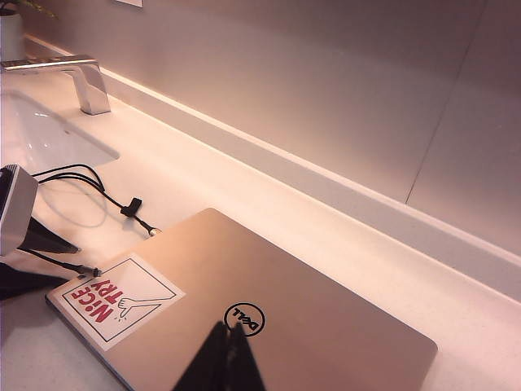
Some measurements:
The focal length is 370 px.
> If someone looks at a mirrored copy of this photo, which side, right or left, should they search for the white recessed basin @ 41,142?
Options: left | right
right
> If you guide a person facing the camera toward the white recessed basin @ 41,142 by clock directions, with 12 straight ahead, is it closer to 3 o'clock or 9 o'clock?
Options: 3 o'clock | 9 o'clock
3 o'clock
